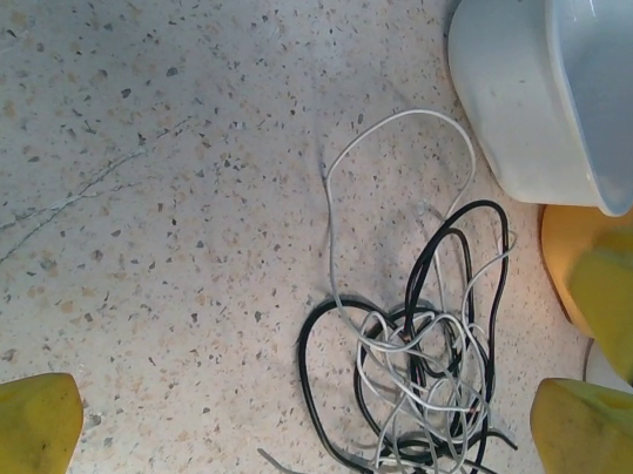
Operator: How far is the white tray at x=533, y=94 from where the picture was taken? A rough figure will do.
Robot: About 23 centimeters.
Operator: How far is the table at x=100, y=188 from where the picture was taken? A rough figure will do.
Robot: About 14 centimeters.
Operator: How far is the spot at pixel x=599, y=68 from where the picture was taken? A rough figure will do.
Robot: About 38 centimeters.
Operator: How far is the spot at pixel x=312, y=219 from where the picture was taken? A rough figure will do.
Robot: About 20 centimeters.
Operator: How far is the spot at pixel x=145, y=59 from where the picture was taken? A rough figure will do.
Robot: About 15 centimeters.
Operator: How far is the spot at pixel x=525, y=180 from where the picture was taken? A rough figure will do.
Robot: About 28 centimeters.
Operator: Camera-to-spot at pixel x=328, y=337 range? A rough figure will do.
Robot: About 21 centimeters.
